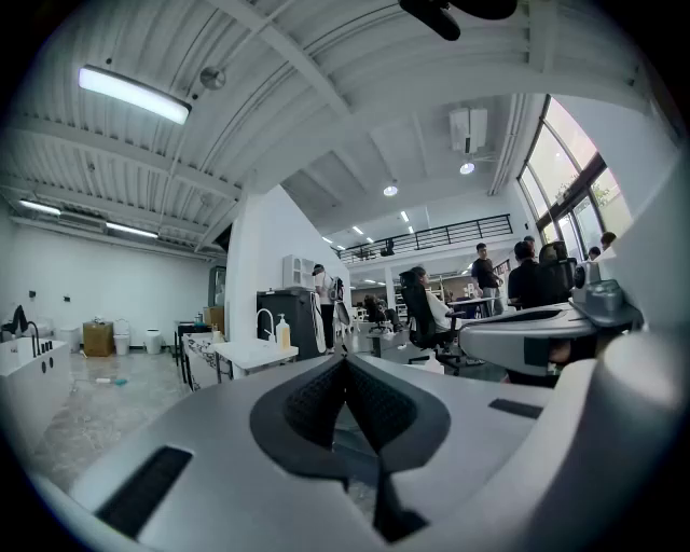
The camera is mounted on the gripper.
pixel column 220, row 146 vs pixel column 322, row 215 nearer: pixel column 220, row 146
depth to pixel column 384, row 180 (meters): 6.4
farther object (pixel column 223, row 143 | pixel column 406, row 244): pixel column 406, row 244
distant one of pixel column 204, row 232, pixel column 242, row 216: pixel column 204, row 232
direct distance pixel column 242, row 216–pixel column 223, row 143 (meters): 0.9
